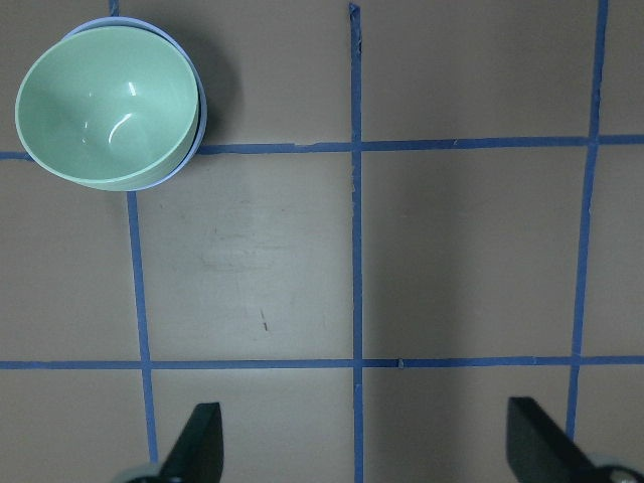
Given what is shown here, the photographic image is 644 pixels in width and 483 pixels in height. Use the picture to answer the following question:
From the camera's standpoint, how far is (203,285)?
51.3 centimetres

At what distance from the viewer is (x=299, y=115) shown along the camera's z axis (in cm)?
48.0

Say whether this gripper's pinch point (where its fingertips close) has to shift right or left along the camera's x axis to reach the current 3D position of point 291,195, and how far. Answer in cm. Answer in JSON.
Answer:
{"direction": "left", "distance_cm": 4.8}

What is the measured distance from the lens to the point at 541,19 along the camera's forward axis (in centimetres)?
45.9

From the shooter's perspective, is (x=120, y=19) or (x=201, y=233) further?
(x=201, y=233)

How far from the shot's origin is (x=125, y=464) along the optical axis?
1.812ft

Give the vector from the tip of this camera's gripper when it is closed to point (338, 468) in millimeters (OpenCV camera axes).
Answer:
(4, 206, 385)

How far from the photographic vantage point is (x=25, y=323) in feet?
1.724

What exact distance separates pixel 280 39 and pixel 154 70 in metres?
0.127

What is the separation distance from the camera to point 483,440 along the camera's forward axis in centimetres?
53.4

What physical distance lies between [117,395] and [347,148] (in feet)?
1.260

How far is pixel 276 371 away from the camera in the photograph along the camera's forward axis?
1.730 feet

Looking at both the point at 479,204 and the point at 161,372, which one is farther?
the point at 161,372

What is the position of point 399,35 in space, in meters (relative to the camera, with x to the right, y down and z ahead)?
(0.075, -0.207, 0.465)

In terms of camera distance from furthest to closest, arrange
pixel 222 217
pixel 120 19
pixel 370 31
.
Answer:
1. pixel 222 217
2. pixel 370 31
3. pixel 120 19

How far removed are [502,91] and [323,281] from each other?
0.269 metres

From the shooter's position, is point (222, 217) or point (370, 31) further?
point (222, 217)

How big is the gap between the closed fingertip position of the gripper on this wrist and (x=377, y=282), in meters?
0.350

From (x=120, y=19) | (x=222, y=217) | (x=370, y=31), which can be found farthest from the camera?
(x=222, y=217)

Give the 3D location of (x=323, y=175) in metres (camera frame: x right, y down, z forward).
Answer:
(-0.001, -0.071, 0.490)

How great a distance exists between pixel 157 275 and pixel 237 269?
0.089 meters

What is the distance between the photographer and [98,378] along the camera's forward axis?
0.535 metres

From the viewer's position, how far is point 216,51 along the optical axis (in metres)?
0.473

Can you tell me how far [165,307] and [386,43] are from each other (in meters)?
0.365

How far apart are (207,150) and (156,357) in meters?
0.240

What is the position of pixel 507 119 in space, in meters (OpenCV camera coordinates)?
(0.186, -0.126, 0.475)

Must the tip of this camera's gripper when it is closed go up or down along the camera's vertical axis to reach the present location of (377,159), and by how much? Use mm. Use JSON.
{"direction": "up", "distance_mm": 145}
